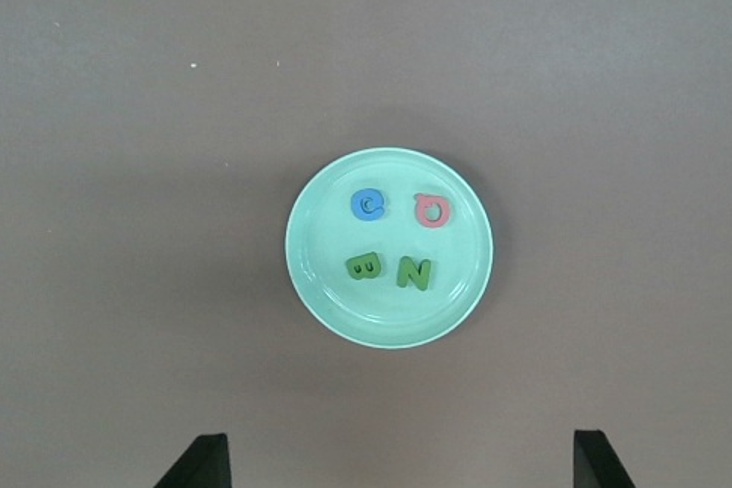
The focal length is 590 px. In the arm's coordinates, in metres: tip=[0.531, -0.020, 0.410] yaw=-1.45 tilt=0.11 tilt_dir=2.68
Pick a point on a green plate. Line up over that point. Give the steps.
Green plate: pixel (387, 231)
Where the gripper would land: (450, 204)
Offset right in the image: about -0.061 m
Offset up in the image: about -0.026 m
Image right, in the arm's axes = (cos(yaw), sin(yaw)) = (cos(-1.45), sin(-1.45)) = (0.121, -0.993)
Image up, in the arm's axes = (-sin(yaw), cos(yaw)) = (0.993, 0.121)
Move = offset right * image right + offset up * image up = -0.061 * (0.121, -0.993) + (-0.026) * (0.993, 0.121) = (-0.033, 0.057) m
New position = tip + move = (0.531, -0.020) + (-0.033, 0.057) = (0.498, 0.037) m
Length of the move = sqrt((-0.033)^2 + 0.057^2) = 0.066 m
Lined up before the move (within 0.02 m)? 0.066 >= 0.02, so no
